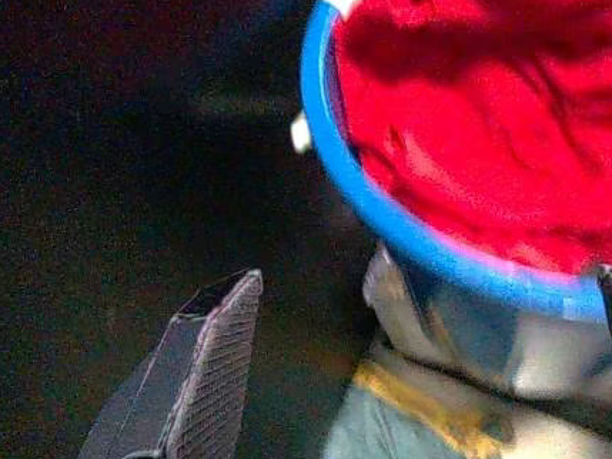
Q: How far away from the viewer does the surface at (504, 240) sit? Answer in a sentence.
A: The depth is 12.1 inches.
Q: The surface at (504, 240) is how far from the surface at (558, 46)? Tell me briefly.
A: Looks like 4.3 inches.
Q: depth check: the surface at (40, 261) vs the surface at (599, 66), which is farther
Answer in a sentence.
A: The surface at (599, 66) lies farther out.
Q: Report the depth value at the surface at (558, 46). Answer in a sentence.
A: The surface at (558, 46) sits about 11.9 inches away.
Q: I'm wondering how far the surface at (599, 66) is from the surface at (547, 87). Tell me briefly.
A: Around 1.2 inches.
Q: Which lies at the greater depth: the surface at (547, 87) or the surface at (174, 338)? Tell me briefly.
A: The surface at (547, 87), I'd say.
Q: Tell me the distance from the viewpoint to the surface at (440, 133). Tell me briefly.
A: Depth: 13.2 inches.
